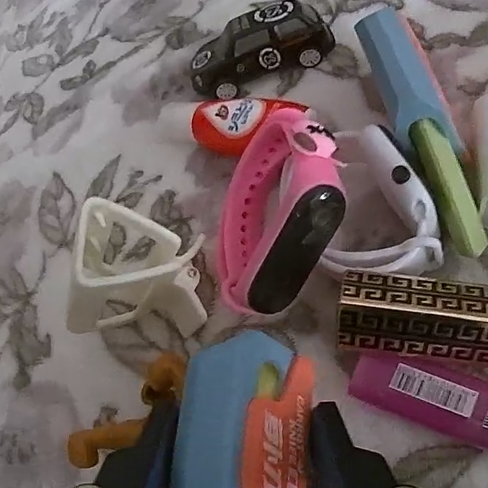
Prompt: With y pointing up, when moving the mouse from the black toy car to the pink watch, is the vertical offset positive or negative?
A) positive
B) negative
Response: B

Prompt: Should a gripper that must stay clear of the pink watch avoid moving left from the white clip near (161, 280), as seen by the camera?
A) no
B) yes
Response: A

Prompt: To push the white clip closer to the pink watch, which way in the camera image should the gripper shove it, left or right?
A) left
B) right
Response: B

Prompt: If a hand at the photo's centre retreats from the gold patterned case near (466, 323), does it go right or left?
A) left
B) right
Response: A

